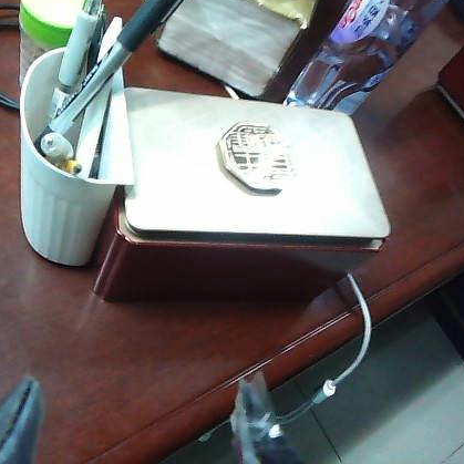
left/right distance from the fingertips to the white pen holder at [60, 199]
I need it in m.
0.054 meters to the left
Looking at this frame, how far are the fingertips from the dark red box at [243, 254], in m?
about 0.178 meters
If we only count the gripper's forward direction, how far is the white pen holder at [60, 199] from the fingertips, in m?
about 0.147 meters
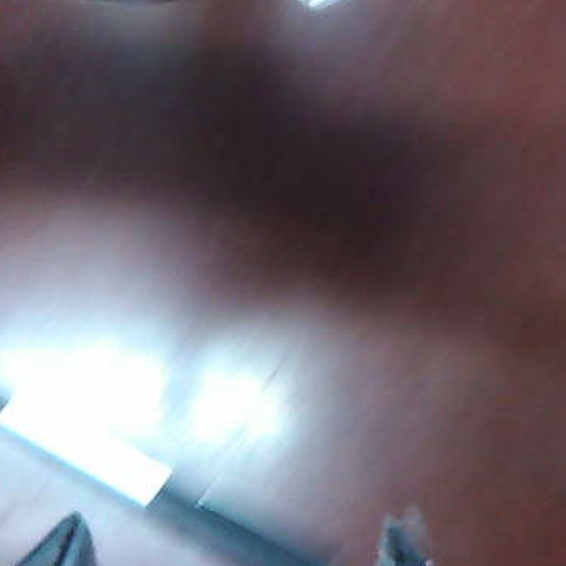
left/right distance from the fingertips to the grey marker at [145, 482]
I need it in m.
0.039 meters to the left
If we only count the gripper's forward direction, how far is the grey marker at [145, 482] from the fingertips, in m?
about 0.089 meters
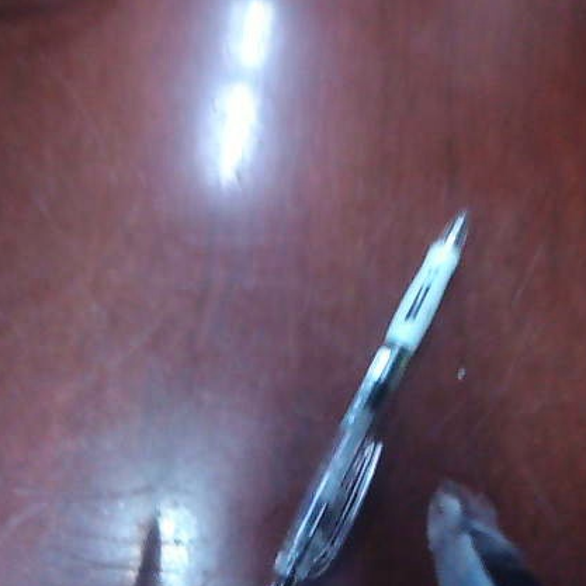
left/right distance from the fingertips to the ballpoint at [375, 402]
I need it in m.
0.048 meters to the right
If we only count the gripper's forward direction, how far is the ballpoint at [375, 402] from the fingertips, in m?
about 0.094 meters
